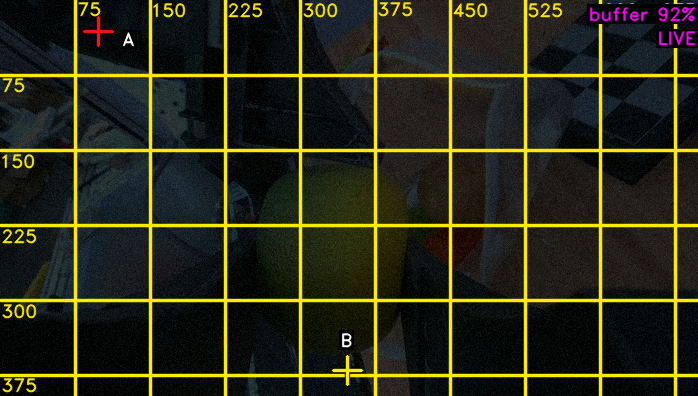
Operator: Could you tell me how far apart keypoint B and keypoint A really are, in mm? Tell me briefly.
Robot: ~341 millimeters
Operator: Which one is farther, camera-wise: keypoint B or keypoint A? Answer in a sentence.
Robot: Keypoint B lies farther out.
